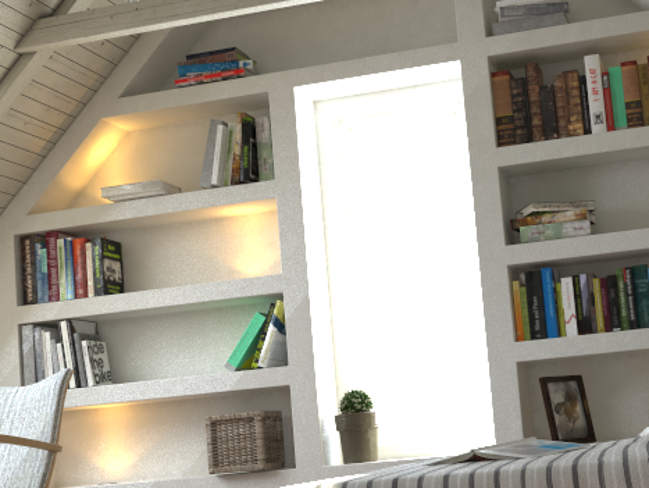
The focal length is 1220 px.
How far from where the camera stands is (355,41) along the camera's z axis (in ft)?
14.8

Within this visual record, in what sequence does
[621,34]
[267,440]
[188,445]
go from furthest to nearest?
[188,445] > [267,440] > [621,34]

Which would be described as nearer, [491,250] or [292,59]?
[491,250]

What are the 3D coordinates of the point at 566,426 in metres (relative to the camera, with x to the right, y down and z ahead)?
(0.77, 0.58, 3.84)

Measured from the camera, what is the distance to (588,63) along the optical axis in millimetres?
4034

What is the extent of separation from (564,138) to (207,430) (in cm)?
157

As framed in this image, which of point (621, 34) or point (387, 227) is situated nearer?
point (621, 34)

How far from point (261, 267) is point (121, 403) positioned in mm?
712

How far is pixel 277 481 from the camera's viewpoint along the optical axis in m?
4.17

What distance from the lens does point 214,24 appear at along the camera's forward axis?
470 cm

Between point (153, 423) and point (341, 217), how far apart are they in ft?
3.38

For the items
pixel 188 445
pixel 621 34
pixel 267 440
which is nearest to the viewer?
pixel 621 34

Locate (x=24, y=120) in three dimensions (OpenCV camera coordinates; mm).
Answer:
(-1035, -426, 4386)

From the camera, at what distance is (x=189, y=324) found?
4.58m

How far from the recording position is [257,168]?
442cm

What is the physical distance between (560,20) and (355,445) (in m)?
1.59

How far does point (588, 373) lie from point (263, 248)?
127cm

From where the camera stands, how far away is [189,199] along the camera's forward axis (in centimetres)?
442

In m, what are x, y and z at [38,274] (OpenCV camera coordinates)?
(-1.04, 0.12, 4.61)

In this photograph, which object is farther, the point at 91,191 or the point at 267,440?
the point at 91,191

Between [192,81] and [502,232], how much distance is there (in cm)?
127

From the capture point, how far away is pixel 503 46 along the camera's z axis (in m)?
4.10

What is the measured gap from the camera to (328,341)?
14.3ft
